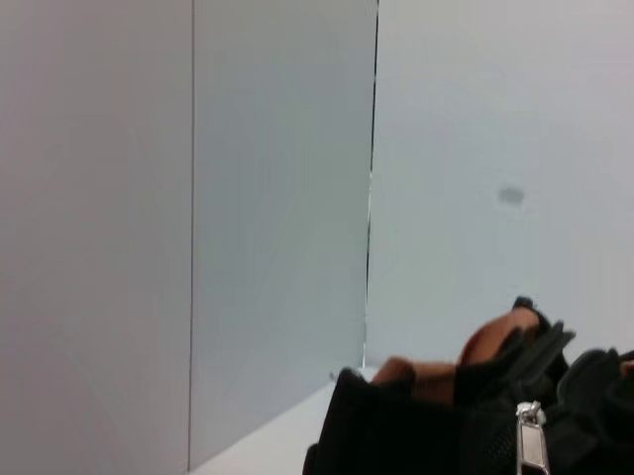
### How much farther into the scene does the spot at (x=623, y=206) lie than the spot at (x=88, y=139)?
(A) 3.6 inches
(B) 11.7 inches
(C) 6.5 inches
(B) 11.7 inches

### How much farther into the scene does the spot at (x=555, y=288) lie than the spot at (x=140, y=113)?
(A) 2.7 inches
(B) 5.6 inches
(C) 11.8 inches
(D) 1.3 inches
(C) 11.8 inches

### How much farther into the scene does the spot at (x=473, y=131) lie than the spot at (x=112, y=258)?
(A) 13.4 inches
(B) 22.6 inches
(A) 13.4 inches

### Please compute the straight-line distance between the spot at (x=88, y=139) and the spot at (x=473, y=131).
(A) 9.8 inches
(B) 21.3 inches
(B) 21.3 inches

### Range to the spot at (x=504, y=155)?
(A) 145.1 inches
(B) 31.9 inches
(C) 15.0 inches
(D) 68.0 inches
(B) 31.9 inches

